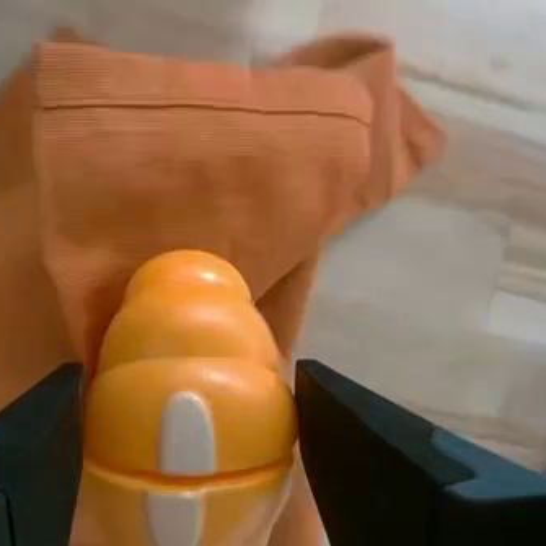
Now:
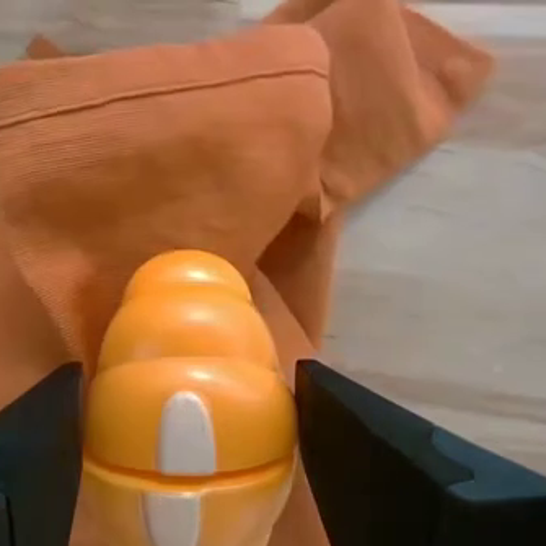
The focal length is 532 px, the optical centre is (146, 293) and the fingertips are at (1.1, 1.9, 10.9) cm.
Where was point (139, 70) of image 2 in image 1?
[204, 83]
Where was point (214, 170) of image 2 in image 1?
[255, 189]
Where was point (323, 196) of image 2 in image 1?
[331, 227]
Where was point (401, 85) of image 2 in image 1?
[388, 144]
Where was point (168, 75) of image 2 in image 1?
[229, 93]
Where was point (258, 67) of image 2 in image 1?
[312, 104]
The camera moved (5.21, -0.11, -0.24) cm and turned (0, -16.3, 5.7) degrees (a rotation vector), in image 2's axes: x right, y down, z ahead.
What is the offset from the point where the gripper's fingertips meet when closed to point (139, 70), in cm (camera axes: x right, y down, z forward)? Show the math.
In image 1: (204, 83)
Lens distortion: small
Corrected for the turn = (204, 83) rotated by (0, 16.3, -5.7) degrees = (343, 55)
Parallax in x = 343 − 139 = 204 px
Pixels from centre = 343 − 146 = 197 px
Depth = (focal length × move right − pixels from centre × move ahead) ÷ parallax = (532 × 5.21 − 197 × (-0.24)) ÷ 204 = (2771.72 − (-47.28)) ÷ 204 = 2819 ÷ 204 = 13.8 cm
Right of the camera = (x − centre x) × depth ÷ focal length = (139 − 146) × 13.8 ÷ 532 = -0.2 cm
Down from the camera = (y − centre y) × depth ÷ focal length = (70 − 293) × 13.8 ÷ 532 = -5.8 cm
Offset = (right, down, depth) − fingertips = (-0.2, -5.8, 13.8) − (1.1, 1.9, 10.9) = (-1.3, -7.7, 2.9) cm
Between the fingers? no
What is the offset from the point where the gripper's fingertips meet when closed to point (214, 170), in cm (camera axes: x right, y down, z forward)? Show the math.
In image 1: (255, 189)
Lens distortion: small
Corrected for the turn = (255, 189) rotated by (0, 16.3, -5.7) degrees = (414, 159)
Parallax in x = 414 − 214 = 200 px
Pixels from centre = 414 − 146 = 268 px
Depth = (focal length × move right − pixels from centre × move ahead) ÷ parallax = (532 × 5.21 − 268 × (-0.24)) ÷ 200 = (2771.72 − (-64.32)) ÷ 200 = 2836.04 ÷ 200 = 14.2 cm
Right of the camera = (x − centre x) × depth ÷ focal length = (214 − 146) × 14.2 ÷ 532 = 1.8 cm
Down from the camera = (y − centre y) × depth ÷ focal length = (170 − 293) × 14.2 ÷ 532 = -3.3 cm
Offset = (right, down, depth) − fingertips = (1.8, -3.3, 14.2) − (1.1, 1.9, 10.9) = (0.7, -5.2, 3.3) cm
Between the fingers? no
